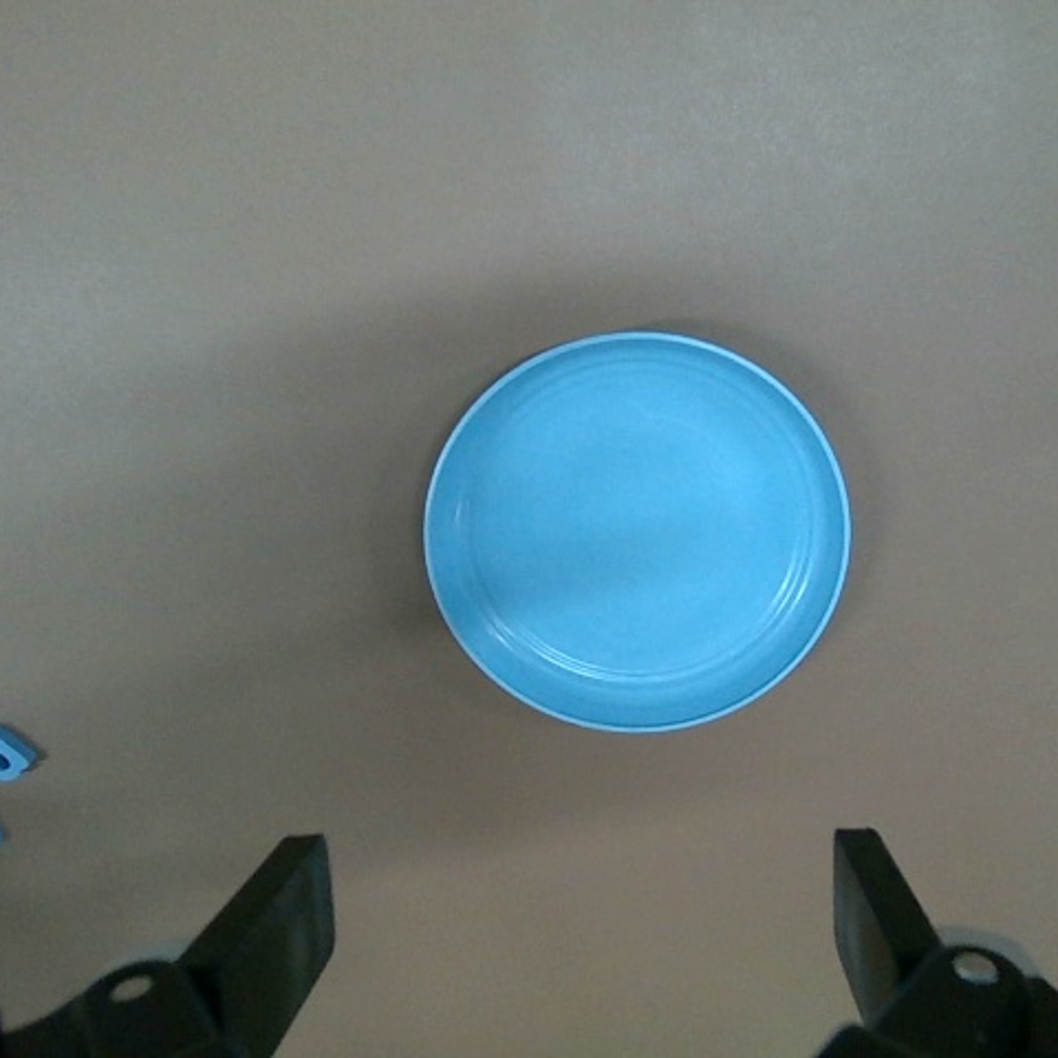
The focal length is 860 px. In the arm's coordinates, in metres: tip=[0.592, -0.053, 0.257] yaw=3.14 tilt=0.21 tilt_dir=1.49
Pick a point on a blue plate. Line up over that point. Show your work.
Blue plate: pixel (638, 530)
Going straight down, the gripper lands at: (621, 483)
Gap right in the picture ≈ 0.007 m
Gap up in the picture ≈ -0.023 m
Picture right, in the arm's axes = (cos(yaw), sin(yaw)) = (cos(3.14), sin(3.14)) = (-1.000, 0.002)
Picture up, in the arm's axes = (-sin(yaw), cos(yaw)) = (-0.002, -1.000)
Move = gap right × picture right + gap up × picture up = 0.007 × (-1.000, 0.002) + (-0.023) × (-0.002, -1.000) = (-0.007, 0.023) m
New position = tip + move = (0.592, -0.053) + (-0.007, 0.023) = (0.585, -0.030) m
Length of the move = √((-0.007)² + 0.023²) = 0.024 m
Lined up before the move (within 0.02 m)? 0.024 ≥ 0.02, so no
